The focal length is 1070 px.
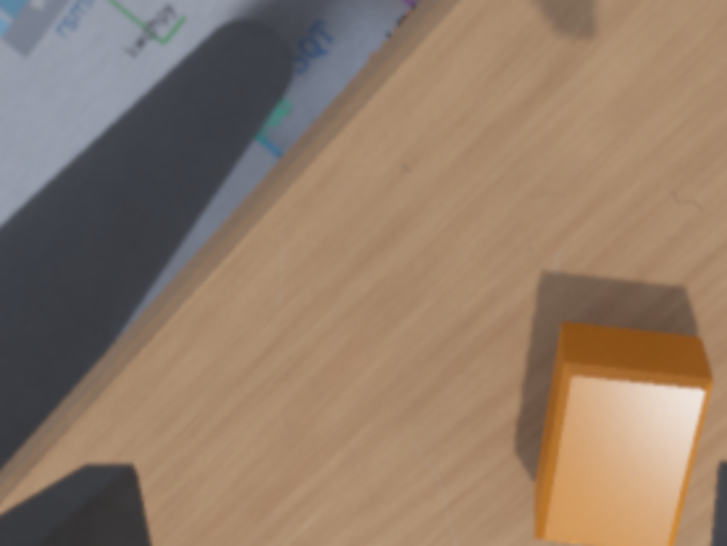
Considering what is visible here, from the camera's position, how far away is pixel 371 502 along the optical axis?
0.639ft

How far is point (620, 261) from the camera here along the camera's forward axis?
167 millimetres

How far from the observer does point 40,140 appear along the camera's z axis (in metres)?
1.129

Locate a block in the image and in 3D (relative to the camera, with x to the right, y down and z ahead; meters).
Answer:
[620, 437], at (0.040, 0.026, 0.163)

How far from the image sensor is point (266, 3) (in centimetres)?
103.1

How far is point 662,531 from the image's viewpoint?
17.0 centimetres
